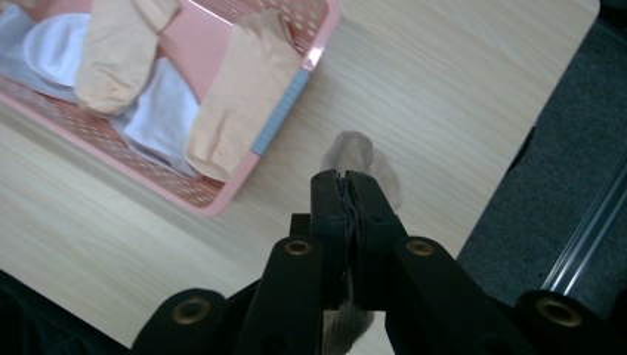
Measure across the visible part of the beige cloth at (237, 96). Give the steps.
Real size ≈ 17.0 cm
Opposite edges: (196, 168), (282, 19)
Apparent size = √((282 - 196)² + (168 - 19)²) = 172 px
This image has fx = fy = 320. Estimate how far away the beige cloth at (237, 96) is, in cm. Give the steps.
Depth = focal length · real size / apparent size = 320 · 17.0 / 172 = 31.6 cm
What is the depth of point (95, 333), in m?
0.331
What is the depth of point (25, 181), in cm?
32.8
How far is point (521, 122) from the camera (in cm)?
35.0
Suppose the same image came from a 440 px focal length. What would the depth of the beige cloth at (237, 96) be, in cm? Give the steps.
Depth = focal length · real size / apparent size = 440 · 17.0 / 172 = 43.5 cm
